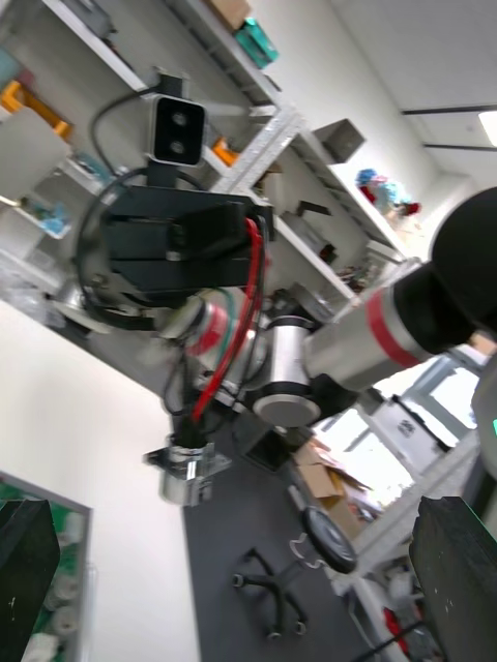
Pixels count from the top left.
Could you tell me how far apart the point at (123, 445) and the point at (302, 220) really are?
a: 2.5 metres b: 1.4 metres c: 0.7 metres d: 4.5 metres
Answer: a
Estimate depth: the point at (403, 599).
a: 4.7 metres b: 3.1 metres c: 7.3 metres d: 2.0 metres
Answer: b
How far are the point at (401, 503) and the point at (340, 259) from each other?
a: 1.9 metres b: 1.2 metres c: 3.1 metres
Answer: a
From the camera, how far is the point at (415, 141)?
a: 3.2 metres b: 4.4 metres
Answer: a
